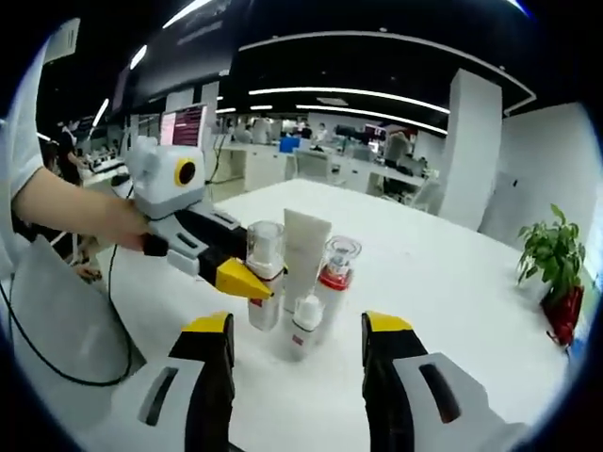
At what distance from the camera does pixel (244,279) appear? It's roughly 0.155 m from the lens.
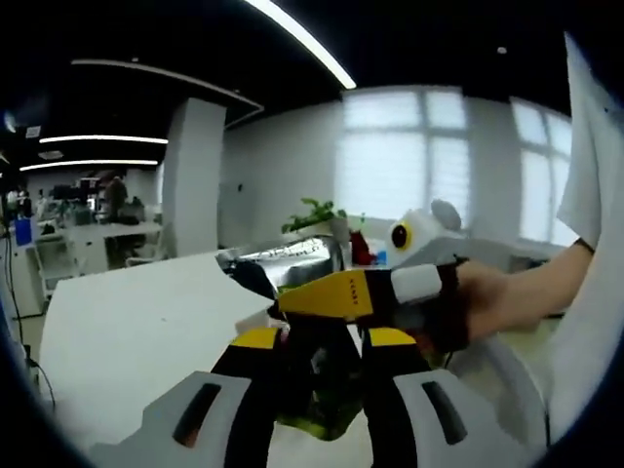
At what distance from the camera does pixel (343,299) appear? It's roughly 0.113 m from the lens.
